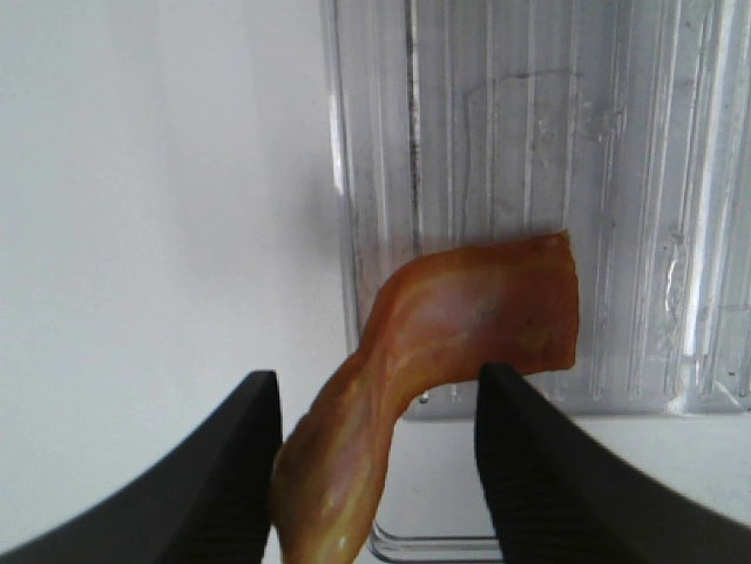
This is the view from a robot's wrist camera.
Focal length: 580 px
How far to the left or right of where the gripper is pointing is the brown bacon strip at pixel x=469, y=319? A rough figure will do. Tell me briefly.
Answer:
From here, 3 cm to the right.
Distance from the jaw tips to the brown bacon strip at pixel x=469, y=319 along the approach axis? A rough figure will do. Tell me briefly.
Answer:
The brown bacon strip at pixel x=469, y=319: 5 cm.
